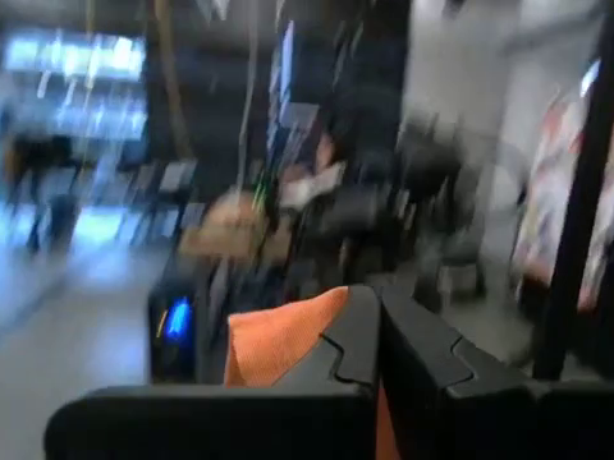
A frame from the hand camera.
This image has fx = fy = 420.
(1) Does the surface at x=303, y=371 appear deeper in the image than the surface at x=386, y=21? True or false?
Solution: false
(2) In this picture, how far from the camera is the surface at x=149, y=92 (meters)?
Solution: approx. 3.82 meters
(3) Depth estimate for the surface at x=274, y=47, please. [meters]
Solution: approx. 3.84 meters
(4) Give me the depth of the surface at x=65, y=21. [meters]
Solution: approx. 3.66 meters
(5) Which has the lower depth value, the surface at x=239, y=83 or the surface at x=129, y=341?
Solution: the surface at x=129, y=341
